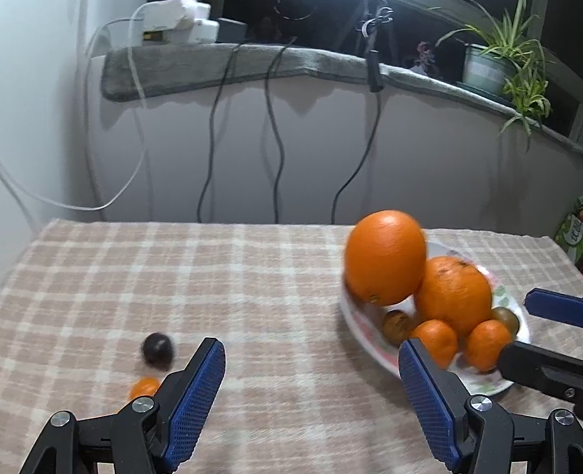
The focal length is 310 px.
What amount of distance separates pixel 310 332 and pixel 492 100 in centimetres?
60.2

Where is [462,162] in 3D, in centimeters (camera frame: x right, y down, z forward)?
(33.7, -15.6, 53.6)

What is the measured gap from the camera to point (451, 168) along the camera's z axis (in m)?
0.54

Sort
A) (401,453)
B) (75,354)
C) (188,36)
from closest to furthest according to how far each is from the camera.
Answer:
(401,453)
(75,354)
(188,36)

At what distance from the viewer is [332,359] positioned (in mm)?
213

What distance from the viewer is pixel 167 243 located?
30.2 centimetres

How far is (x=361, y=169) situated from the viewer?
528mm

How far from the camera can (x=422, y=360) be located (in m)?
0.09

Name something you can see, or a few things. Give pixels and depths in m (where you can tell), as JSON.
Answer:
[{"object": "ring light stand", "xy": [373, 29]}, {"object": "table", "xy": [268, 250], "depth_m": 0.311}, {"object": "green carton", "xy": [579, 225]}, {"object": "small mandarin", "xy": [146, 388], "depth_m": 0.157}, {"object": "flowered white plate", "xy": [368, 335], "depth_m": 0.201}, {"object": "windowsill", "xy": [218, 64], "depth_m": 0.390}]

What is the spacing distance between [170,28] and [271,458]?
1.706 feet

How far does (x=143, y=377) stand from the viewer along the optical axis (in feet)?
0.59

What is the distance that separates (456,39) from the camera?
0.53 meters

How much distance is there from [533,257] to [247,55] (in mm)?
531

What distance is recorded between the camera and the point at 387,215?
0.728 ft

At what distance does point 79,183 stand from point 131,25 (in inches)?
11.52

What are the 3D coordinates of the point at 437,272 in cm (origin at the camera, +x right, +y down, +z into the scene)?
(11.3, 2.7, 21.9)

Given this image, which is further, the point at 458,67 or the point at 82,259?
the point at 458,67

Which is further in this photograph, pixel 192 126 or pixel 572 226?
pixel 572 226
